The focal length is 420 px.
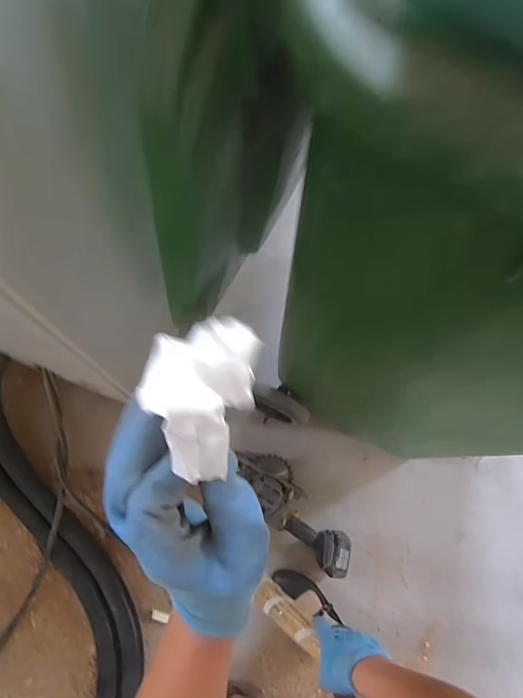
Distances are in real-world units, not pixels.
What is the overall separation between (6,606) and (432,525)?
47.76 inches

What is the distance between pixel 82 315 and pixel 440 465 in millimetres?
1041

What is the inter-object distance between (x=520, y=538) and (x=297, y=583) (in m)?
0.712

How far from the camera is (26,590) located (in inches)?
40.12

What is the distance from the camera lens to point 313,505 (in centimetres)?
111.7

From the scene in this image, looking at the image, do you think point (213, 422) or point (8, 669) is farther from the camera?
point (8, 669)

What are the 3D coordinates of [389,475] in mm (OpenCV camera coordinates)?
(371, 383, 1172)

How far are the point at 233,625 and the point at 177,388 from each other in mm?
170

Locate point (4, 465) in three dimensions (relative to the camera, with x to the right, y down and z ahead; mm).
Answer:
(-667, 316, 1036)

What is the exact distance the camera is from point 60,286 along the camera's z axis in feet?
1.727

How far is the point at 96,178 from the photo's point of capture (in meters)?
0.549

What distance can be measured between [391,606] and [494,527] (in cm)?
41.8

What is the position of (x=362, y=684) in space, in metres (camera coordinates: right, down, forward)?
(0.125, 0.416, 0.453)

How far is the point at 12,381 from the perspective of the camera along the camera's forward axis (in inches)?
40.44

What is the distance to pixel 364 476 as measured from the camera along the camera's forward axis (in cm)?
116.3

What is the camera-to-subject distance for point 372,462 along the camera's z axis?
1174 millimetres

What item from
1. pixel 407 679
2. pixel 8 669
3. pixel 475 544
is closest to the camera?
pixel 407 679

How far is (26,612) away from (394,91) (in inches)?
51.09

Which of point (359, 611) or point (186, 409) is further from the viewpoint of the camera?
point (359, 611)

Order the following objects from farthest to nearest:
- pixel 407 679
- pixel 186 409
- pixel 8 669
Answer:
pixel 8 669
pixel 407 679
pixel 186 409

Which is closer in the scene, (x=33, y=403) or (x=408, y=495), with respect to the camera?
(x=33, y=403)

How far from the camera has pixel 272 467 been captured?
1102mm

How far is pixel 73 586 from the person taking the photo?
0.994 meters
